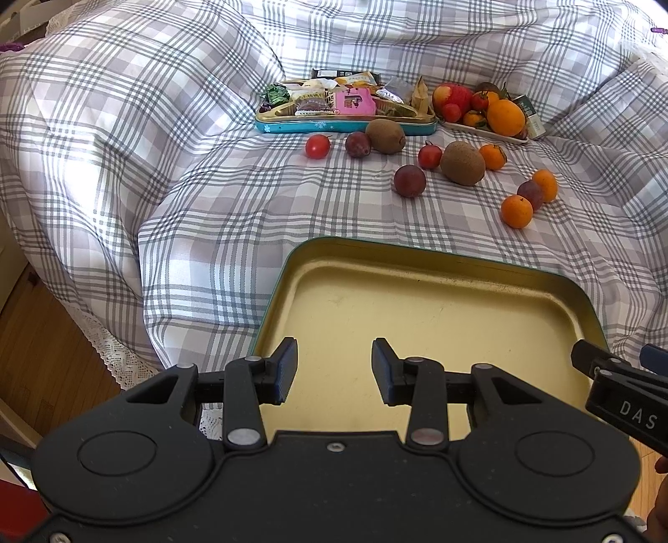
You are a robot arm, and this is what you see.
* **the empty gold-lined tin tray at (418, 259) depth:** 28 centimetres
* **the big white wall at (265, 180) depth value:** No big white wall in this image
